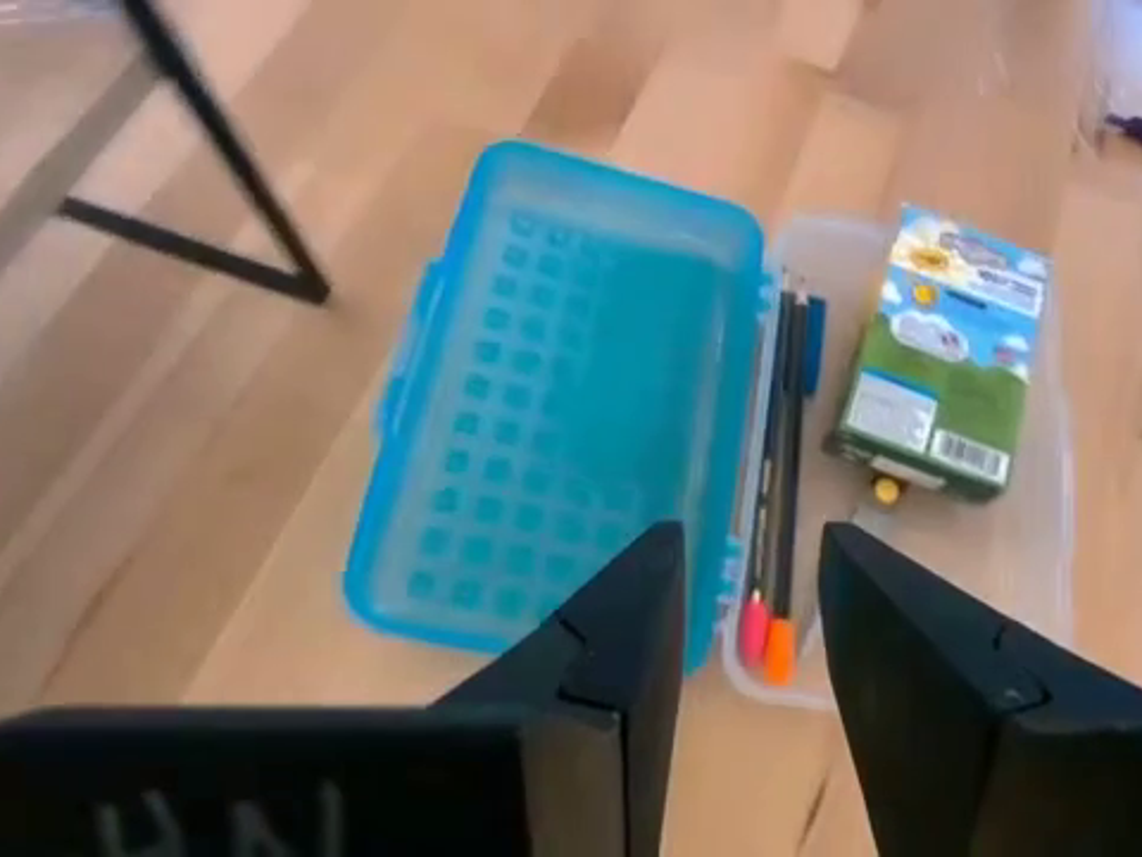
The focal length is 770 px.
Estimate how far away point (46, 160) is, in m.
0.200
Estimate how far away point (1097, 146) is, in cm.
43.8
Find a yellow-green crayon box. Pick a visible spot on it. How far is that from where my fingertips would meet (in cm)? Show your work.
Where the fingertips would meet: at (751, 570), depth: about 11.0 cm
Yellow-green crayon box: at (929, 420), depth: about 31.5 cm
Forward = object depth - fingertip depth = 31.5 - 11.0 = 20.5 cm
Right of the fingertips: about 9.2 cm
Down from the fingertips: about -2.6 cm
Total distance = sqrt(forward^2 + right^2 + down^2) = sqrt(20.5^2 + 9.2^2 + (-2.6)^2) = 22.6 cm
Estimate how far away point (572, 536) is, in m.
0.316
